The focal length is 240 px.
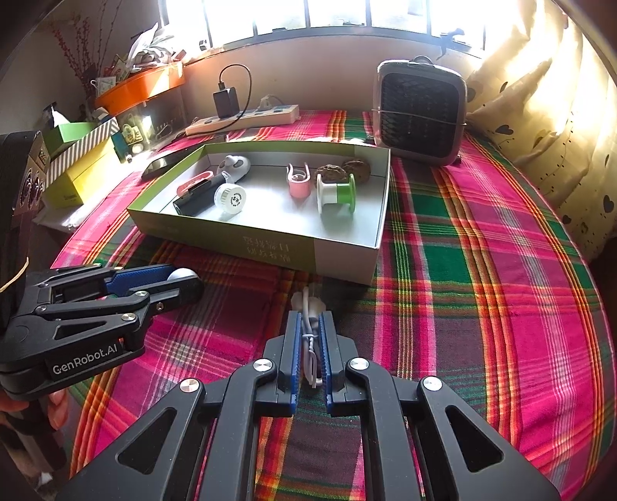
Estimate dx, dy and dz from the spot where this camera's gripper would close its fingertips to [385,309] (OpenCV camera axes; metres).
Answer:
(0.048, -0.005, 0.011)

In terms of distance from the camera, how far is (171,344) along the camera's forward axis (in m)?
0.13

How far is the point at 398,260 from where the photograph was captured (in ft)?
0.54

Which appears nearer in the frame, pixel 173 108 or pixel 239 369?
pixel 239 369

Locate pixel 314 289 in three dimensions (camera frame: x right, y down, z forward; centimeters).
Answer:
(0.5, 2.0, 15.3)

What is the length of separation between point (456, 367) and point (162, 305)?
172mm

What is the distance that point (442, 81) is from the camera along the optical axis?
0.17m

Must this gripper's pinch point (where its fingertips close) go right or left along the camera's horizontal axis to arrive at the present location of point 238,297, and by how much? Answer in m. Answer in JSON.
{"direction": "left", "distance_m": 0.047}

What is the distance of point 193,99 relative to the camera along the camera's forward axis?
525 mm

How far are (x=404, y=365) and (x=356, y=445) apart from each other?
5.1cm

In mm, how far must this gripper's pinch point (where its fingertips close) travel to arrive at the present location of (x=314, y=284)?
33

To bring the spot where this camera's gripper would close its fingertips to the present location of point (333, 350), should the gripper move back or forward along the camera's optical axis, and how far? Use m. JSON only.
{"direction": "back", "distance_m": 0.044}

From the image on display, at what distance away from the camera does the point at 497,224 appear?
0.600ft

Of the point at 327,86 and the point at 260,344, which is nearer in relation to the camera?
the point at 260,344

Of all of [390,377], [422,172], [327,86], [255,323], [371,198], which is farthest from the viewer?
[327,86]

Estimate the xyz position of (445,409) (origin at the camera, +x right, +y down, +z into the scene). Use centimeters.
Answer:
(4.1, 4.5, 5.1)

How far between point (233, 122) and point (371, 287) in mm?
434

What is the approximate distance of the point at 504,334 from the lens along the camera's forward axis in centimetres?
11.4

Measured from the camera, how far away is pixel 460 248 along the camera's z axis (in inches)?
6.54

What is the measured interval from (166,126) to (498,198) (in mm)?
742

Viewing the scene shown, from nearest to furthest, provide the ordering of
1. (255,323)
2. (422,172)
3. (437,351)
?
1. (437,351)
2. (255,323)
3. (422,172)

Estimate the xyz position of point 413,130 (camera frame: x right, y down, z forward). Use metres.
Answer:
(0.126, -0.152, 0.232)

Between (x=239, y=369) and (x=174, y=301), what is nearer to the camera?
(x=239, y=369)

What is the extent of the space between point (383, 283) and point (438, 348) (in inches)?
2.25

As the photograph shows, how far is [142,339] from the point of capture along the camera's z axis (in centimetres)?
8.3

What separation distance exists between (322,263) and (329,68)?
0.52 metres

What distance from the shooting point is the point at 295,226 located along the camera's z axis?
0.20m
